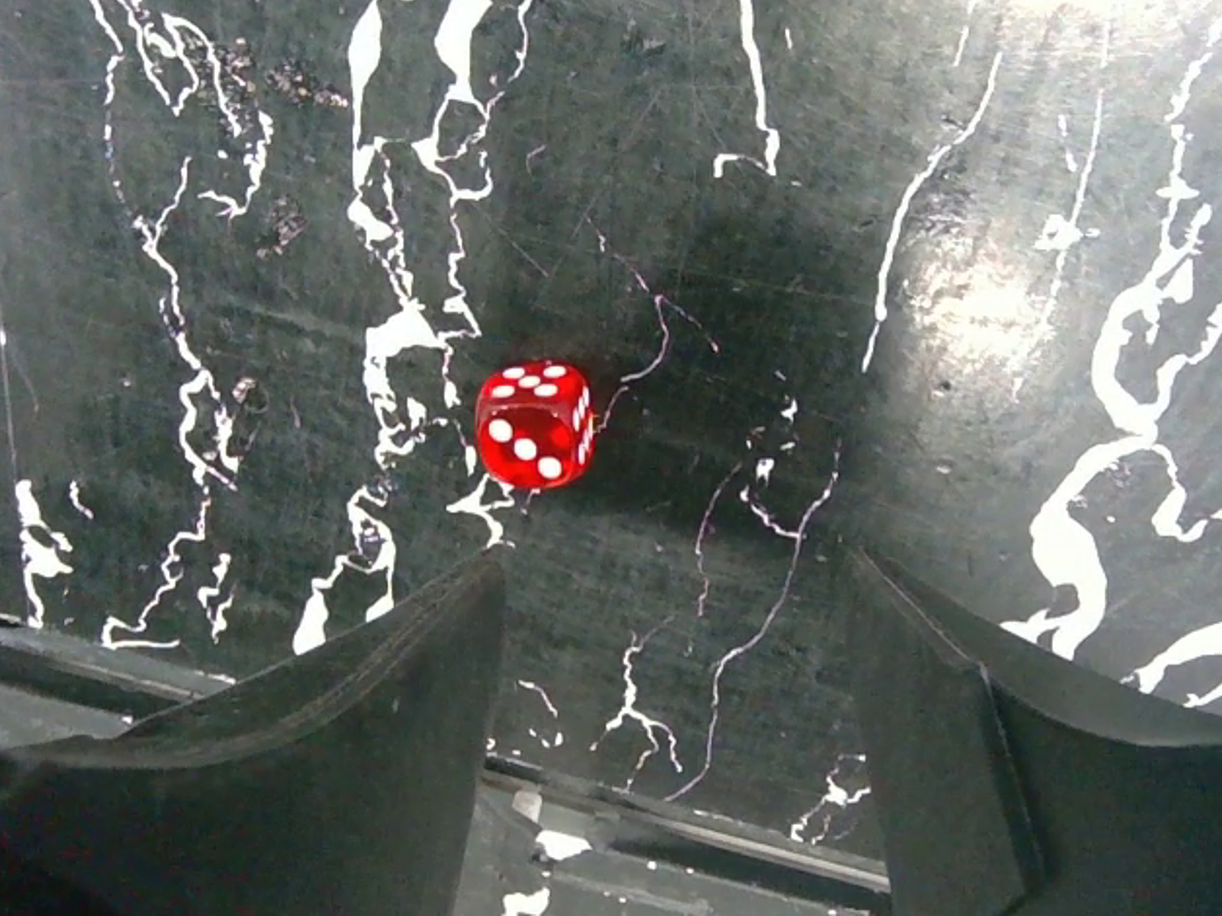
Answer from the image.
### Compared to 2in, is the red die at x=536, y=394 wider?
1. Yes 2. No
2

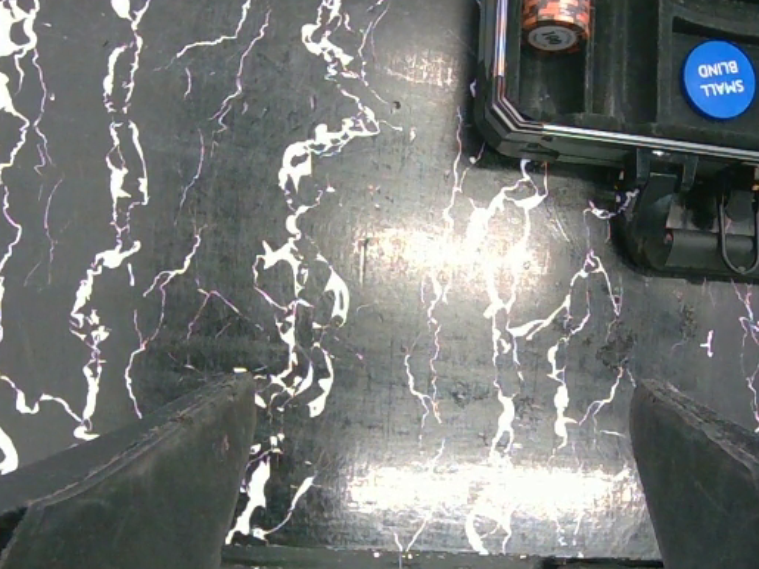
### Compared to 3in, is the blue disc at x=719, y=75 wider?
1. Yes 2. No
2

